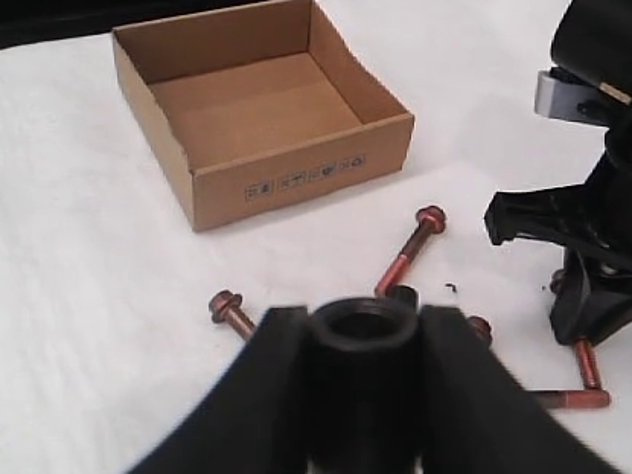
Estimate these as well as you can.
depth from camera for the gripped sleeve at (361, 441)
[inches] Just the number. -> 4.2
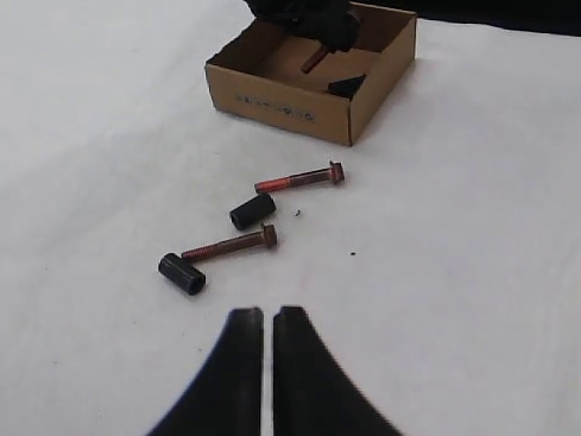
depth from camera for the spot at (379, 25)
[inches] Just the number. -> 22.5
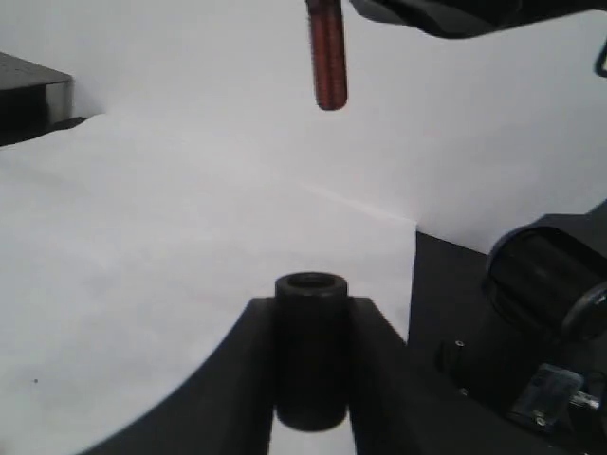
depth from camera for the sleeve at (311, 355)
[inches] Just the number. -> 4.0
